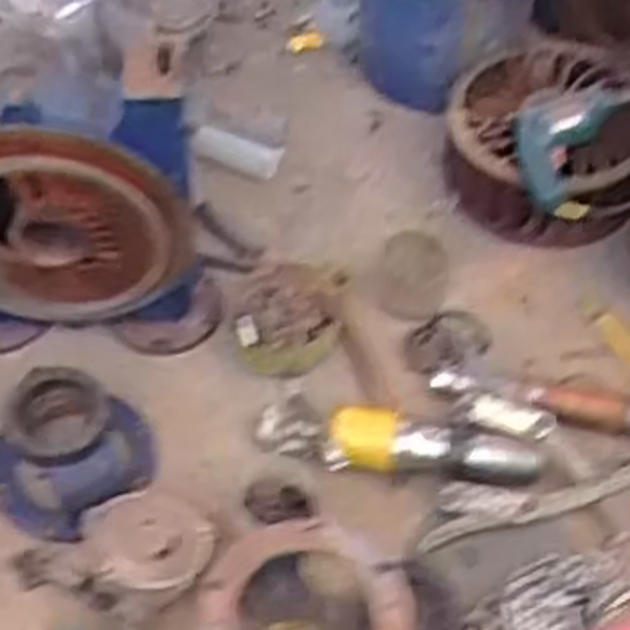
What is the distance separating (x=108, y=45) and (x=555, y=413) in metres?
0.974

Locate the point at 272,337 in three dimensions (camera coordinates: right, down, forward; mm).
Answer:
(-65, 35, 1730)

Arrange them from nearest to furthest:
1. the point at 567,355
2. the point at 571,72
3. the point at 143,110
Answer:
the point at 143,110
the point at 567,355
the point at 571,72

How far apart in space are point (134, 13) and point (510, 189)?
27.49 inches

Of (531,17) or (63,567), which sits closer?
(63,567)

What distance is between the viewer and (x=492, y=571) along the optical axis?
5.042 feet

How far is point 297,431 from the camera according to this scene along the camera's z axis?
64.09 inches

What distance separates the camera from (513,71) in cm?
200.3

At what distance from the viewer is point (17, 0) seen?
83.85 inches

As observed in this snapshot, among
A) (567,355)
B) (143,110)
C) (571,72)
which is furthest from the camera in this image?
(571,72)

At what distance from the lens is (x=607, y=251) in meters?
1.861

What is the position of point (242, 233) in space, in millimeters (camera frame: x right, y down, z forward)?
(-121, -134, 1874)

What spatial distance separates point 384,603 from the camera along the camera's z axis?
4.505 feet

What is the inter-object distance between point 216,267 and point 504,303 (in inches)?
18.43

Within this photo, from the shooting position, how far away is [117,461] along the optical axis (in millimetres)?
1544

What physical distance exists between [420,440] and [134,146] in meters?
0.562

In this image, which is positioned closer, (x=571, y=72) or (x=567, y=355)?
(x=567, y=355)

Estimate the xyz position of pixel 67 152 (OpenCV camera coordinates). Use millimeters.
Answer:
(-323, -212, 1479)

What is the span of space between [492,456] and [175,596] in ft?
1.564

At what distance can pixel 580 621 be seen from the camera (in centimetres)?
144.8

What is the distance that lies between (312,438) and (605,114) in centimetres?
71.2

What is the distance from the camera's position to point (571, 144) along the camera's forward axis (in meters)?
1.818
